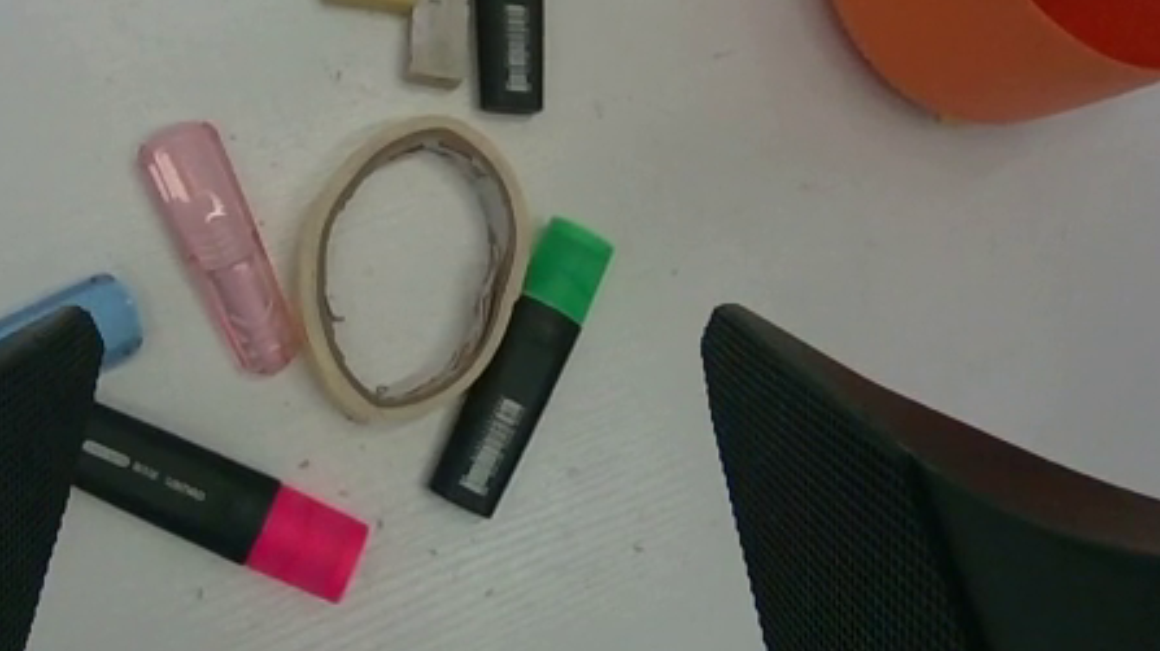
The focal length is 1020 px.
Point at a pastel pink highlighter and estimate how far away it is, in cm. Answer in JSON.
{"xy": [206, 213], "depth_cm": 32.2}
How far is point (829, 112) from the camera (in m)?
0.421
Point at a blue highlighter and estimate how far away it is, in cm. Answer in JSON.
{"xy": [112, 294], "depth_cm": 30.9}
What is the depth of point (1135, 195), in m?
0.464
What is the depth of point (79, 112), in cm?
33.0
